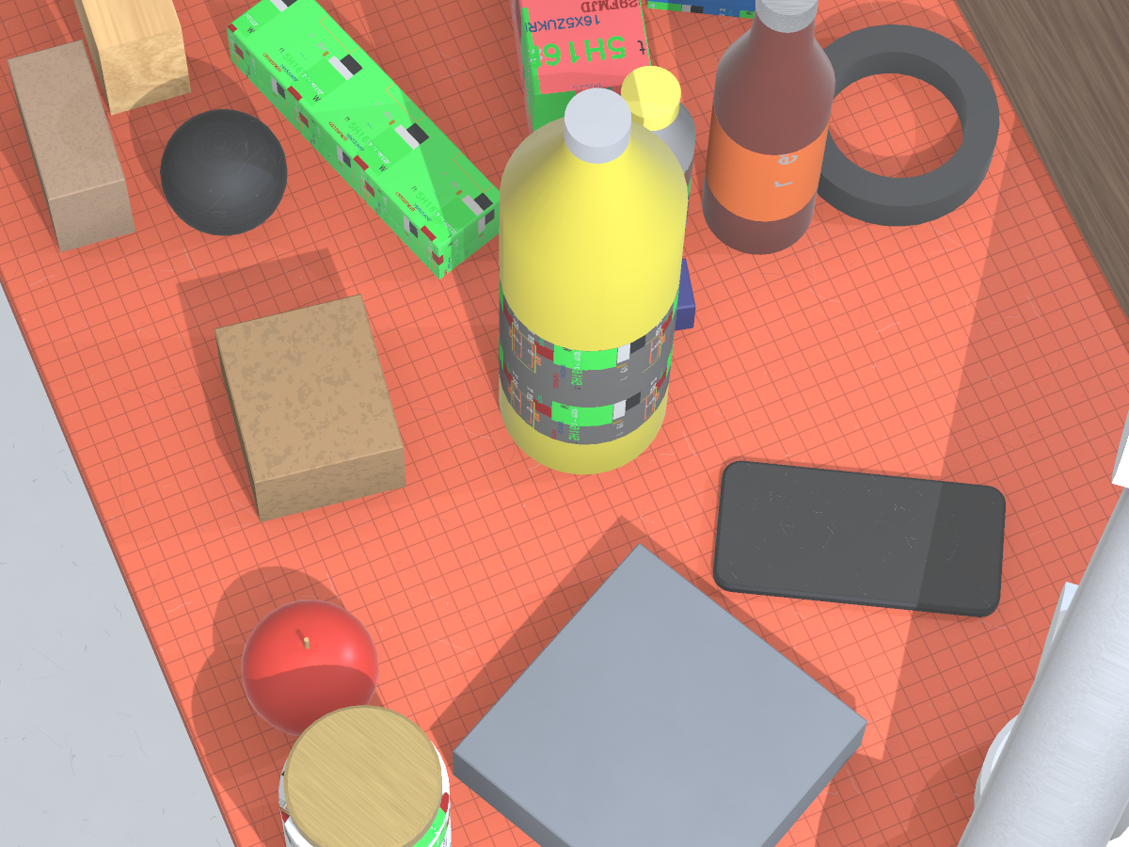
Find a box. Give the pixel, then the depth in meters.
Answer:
(367,130), 1.985 meters

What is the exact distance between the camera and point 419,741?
1768mm

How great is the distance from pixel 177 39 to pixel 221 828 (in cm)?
87.2

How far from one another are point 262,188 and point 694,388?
24.8 centimetres

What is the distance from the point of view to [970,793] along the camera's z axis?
1887 millimetres

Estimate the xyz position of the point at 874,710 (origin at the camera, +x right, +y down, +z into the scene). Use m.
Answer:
(0.157, 0.145, 1.904)

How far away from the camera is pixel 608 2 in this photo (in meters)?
1.977

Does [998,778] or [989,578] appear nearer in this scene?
[998,778]

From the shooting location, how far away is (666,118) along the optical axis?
1.878m

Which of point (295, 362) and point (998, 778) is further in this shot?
point (295, 362)

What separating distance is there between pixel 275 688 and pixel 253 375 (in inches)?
6.63

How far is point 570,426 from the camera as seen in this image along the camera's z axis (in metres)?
1.896

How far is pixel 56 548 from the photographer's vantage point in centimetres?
278.3

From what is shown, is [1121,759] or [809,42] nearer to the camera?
[1121,759]

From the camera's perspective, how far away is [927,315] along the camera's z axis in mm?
1991

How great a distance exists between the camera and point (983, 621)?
6.311ft

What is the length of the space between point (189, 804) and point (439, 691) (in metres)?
0.841

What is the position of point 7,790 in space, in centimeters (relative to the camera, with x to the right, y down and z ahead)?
(-40.0, 26.4, 270.9)
